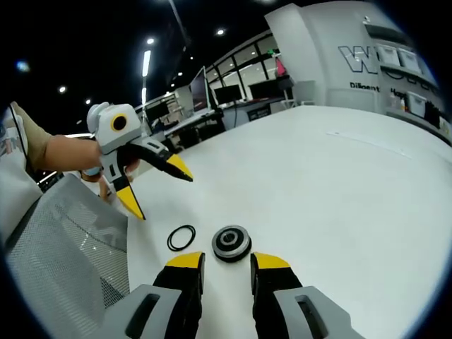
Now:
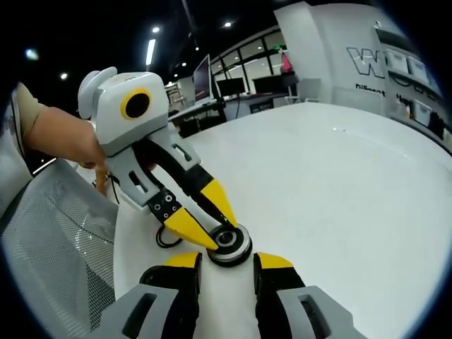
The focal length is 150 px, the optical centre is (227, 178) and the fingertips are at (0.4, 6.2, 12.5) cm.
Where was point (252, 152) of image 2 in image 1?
[250, 161]
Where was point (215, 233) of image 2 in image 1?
[220, 234]
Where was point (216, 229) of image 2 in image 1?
[221, 231]
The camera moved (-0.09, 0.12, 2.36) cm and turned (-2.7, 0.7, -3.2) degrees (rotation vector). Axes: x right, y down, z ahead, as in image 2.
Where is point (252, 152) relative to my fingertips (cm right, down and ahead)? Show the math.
In image 1: (250, 161)
Lens distortion: small
Without the rotation = (250, 161) rotated by (2.7, -0.7, 3.2) degrees = (249, 155)
Disparity in x = 249 − 252 = -3 px, too small to triangulate
Estimated depth ≈ 31.2 cm
Right of the camera = (x − centre x) × depth ÷ focal length = (252 − 227) × 31.2 ÷ 150 = 5.2 cm
Down from the camera = (y − centre y) × depth ÷ focal length = (152 − 178) × 31.2 ÷ 150 = -5.4 cm
Offset = (right, down, depth) − fingertips = (5.2, -5.4, 31.2) − (0.4, 6.2, 12.5) = (4.8, -11.6, 18.7) cm
Between the fingers? no
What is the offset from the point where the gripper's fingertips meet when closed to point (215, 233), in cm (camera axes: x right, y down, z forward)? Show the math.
In image 1: (220, 234)
Lens distortion: small
Without the rotation = (220, 234) rotated by (2.7, -0.7, 3.2) degrees = (215, 226)
Disparity in y = 226 − 233 = -7 px, too small to triangulate
Estimated depth ≈ 13.4 cm
Right of the camera ≈ -1.1 cm
Down from the camera ≈ 5.2 cm
Offset = (right, down, depth) − fingertips = (-1.1, 5.2, 13.4) − (0.4, 6.2, 12.5) = (-1.5, -1.0, 0.9) cm
Between the fingers? maybe
